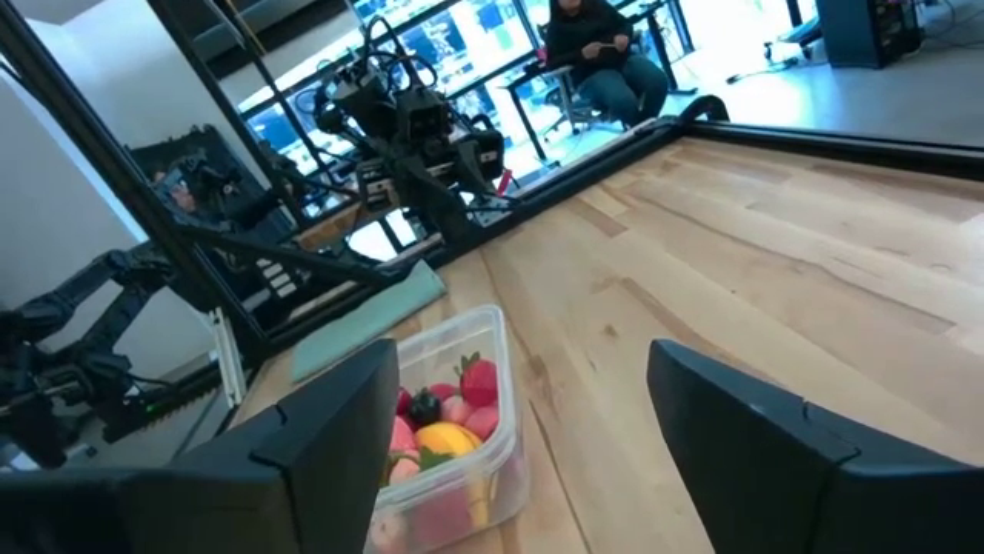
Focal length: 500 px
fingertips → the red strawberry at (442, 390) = 30.5 cm
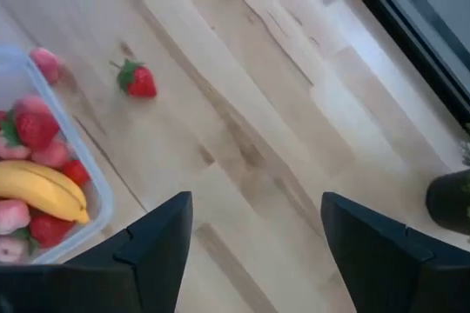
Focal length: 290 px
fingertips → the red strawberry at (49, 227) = 21.8 cm
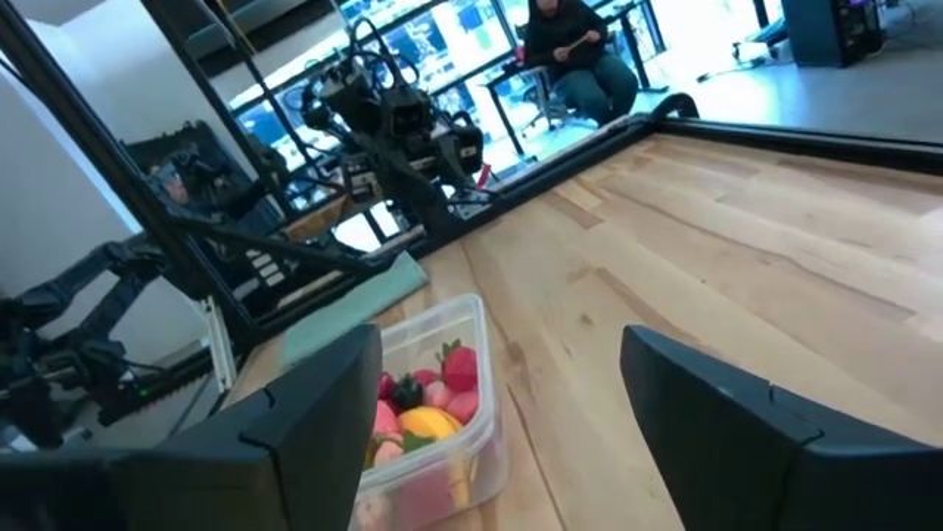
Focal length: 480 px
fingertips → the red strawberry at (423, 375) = 30.5 cm
